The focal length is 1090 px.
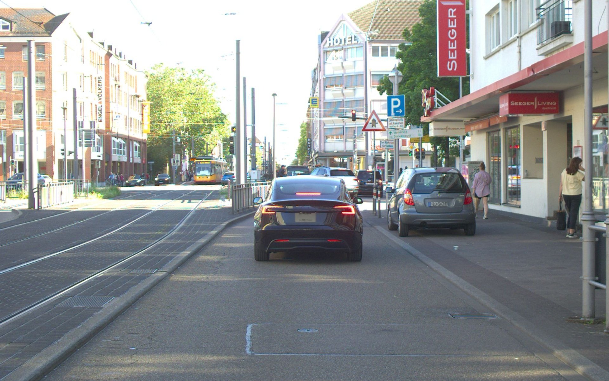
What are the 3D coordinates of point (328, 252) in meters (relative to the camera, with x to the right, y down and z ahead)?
(0.41, 1.05, 17.50)

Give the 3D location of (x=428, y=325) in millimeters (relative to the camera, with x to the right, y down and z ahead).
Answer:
(1262, 1382, 10881)

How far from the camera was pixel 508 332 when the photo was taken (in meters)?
10.5

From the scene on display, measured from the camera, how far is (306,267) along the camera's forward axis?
17543 millimetres

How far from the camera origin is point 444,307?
12.4m

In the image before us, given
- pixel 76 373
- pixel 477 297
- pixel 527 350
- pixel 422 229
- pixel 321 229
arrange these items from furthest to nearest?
1. pixel 422 229
2. pixel 321 229
3. pixel 477 297
4. pixel 527 350
5. pixel 76 373

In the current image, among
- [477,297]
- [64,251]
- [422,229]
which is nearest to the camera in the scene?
[477,297]

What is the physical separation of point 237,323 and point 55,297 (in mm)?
2789

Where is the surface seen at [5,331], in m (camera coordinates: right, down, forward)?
(-2.72, 1.32, 9.94)

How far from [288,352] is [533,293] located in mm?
5278

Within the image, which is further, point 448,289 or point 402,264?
point 402,264

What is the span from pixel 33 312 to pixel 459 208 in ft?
47.7

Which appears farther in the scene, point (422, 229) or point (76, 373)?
point (422, 229)

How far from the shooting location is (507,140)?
116ft

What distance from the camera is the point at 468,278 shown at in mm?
15532

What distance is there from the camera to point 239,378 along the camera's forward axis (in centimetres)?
811

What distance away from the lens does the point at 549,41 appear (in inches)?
1130

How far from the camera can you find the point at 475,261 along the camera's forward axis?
18.4 m

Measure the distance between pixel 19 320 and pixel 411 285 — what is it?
238 inches

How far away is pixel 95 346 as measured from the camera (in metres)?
9.45

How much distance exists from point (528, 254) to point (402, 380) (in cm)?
1178

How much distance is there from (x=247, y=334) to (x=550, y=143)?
2197cm

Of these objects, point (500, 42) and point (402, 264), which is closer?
point (402, 264)
